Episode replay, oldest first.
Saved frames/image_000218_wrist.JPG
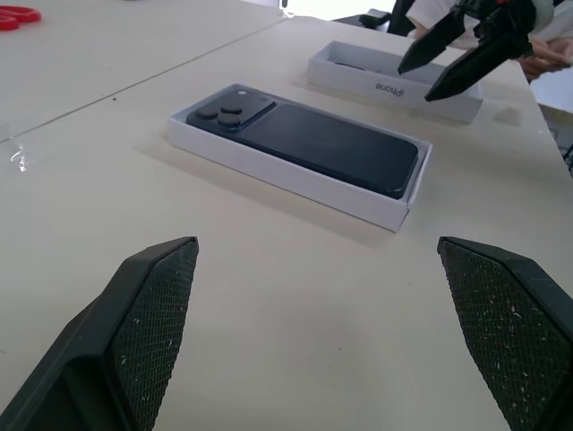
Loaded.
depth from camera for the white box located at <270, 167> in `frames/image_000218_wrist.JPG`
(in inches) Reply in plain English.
The white box located at <270, 167> in `frames/image_000218_wrist.JPG` has a depth from the camera of 8.6 inches.
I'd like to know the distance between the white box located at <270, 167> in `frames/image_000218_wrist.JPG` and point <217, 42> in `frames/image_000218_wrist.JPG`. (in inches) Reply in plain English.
The white box located at <270, 167> in `frames/image_000218_wrist.JPG` and point <217, 42> in `frames/image_000218_wrist.JPG` are 12.0 inches apart.
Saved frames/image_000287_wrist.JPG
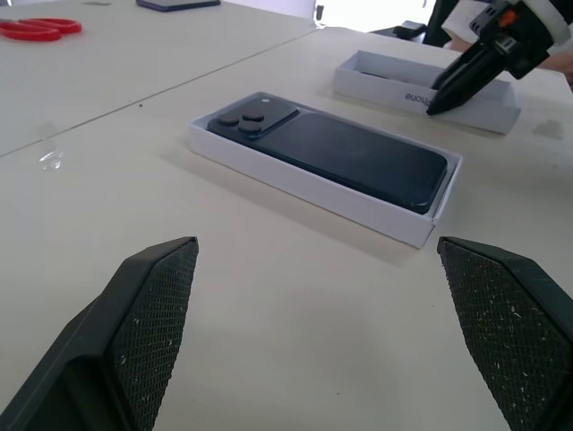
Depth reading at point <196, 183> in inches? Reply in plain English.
Point <196, 183> is at a depth of 8.6 inches.
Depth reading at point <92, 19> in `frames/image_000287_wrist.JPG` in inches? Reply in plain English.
The depth of point <92, 19> in `frames/image_000287_wrist.JPG` is 19.6 inches.
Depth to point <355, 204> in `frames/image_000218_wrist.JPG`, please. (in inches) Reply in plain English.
The distance from the camera to point <355, 204> in `frames/image_000218_wrist.JPG` is 8.0 inches.
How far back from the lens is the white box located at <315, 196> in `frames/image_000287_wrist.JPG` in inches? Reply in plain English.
Relative to the camera, the white box located at <315, 196> in `frames/image_000287_wrist.JPG` sits at a depth of 8.2 inches.
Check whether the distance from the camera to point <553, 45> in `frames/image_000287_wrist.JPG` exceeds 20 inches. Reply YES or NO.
NO
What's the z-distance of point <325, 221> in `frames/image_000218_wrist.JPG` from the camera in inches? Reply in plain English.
The distance between the lens and point <325, 221> in `frames/image_000218_wrist.JPG` is 8.1 inches.
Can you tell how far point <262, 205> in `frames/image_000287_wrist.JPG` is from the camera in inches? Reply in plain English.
The picture puts point <262, 205> in `frames/image_000287_wrist.JPG` at a depth of 8.2 inches.
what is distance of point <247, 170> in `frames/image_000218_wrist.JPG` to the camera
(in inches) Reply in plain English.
Point <247, 170> in `frames/image_000218_wrist.JPG` appears at a camera distance of 9.0 inches.
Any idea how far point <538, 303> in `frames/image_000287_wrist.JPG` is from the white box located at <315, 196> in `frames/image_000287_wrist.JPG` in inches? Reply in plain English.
Point <538, 303> in `frames/image_000287_wrist.JPG` and the white box located at <315, 196> in `frames/image_000287_wrist.JPG` are 5.9 inches apart.
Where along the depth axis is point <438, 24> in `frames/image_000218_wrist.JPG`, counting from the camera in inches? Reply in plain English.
From where the picture was taken, point <438, 24> in `frames/image_000218_wrist.JPG` is about 12.8 inches away.
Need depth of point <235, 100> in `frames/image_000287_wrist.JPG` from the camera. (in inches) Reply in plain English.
Looking through the camera, point <235, 100> in `frames/image_000287_wrist.JPG` is about 12.7 inches away.
